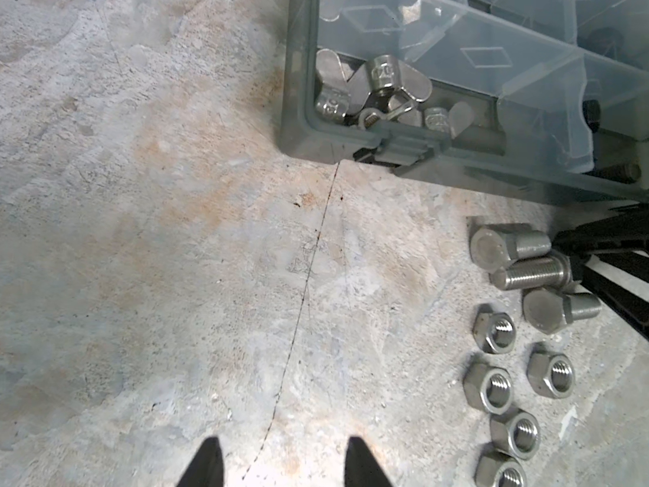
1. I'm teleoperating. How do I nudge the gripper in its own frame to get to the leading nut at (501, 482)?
right by 12.4 centimeters, down by 13.1 centimeters, forward by 7.6 centimeters
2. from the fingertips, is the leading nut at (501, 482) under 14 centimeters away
no
